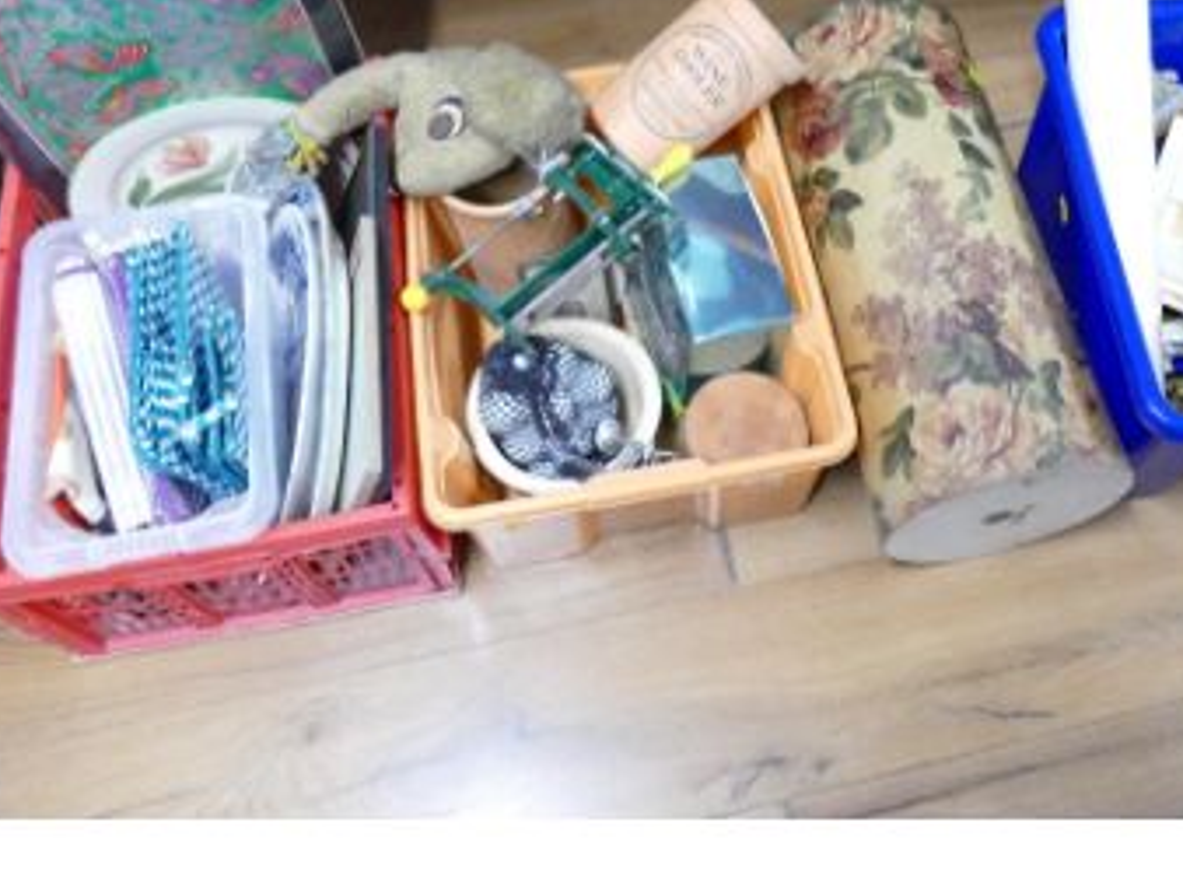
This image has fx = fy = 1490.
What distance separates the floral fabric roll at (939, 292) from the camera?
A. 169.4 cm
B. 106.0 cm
B
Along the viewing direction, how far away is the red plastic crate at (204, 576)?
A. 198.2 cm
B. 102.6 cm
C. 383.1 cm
B
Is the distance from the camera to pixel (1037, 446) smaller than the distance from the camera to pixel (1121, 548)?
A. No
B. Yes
B
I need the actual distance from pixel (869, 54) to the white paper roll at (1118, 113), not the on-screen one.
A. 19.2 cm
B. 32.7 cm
A
